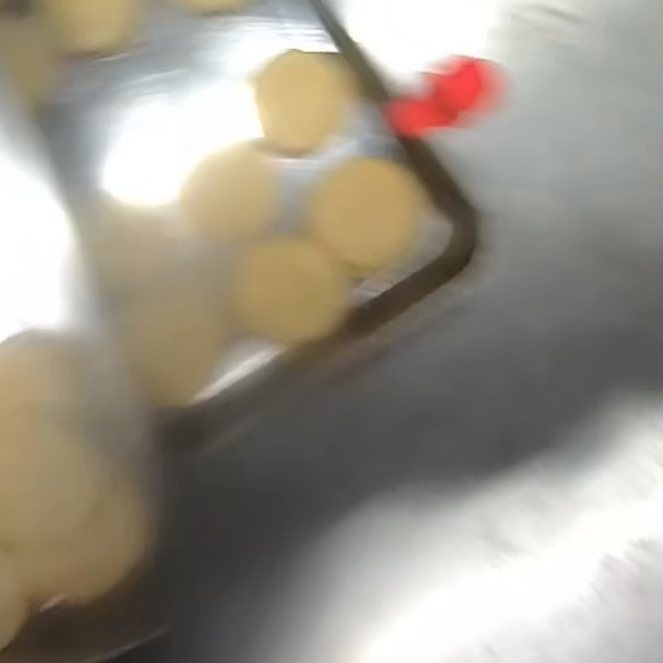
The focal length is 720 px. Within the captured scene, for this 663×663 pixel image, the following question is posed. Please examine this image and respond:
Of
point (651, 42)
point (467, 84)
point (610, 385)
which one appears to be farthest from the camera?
point (610, 385)

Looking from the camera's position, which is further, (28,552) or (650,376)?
(650,376)

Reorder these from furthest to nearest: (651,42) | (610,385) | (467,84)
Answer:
(610,385), (651,42), (467,84)

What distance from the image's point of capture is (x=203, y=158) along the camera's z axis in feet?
1.37

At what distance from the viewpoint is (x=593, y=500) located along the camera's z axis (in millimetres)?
512

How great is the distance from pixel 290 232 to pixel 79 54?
16.5 centimetres

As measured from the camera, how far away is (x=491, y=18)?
433 millimetres

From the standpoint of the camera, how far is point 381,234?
0.43m

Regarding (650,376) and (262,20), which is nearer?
(262,20)

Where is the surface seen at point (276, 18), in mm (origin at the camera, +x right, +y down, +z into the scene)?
(-32, -189, 408)

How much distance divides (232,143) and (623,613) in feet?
1.18

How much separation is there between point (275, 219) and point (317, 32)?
0.12 meters

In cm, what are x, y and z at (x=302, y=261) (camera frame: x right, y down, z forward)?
(-1.9, -4.4, 43.2)

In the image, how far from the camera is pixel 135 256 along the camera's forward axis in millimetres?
410

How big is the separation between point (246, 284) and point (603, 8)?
0.27m

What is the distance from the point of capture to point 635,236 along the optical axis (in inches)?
18.82

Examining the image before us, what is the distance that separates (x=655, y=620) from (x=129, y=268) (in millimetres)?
370

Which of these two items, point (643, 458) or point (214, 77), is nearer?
point (214, 77)

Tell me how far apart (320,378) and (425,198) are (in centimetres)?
12.0

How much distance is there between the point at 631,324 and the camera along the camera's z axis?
490 millimetres

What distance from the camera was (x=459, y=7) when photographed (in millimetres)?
431

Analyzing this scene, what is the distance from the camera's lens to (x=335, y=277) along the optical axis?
0.43 m

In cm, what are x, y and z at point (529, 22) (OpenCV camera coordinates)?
(12.0, -19.0, 43.7)
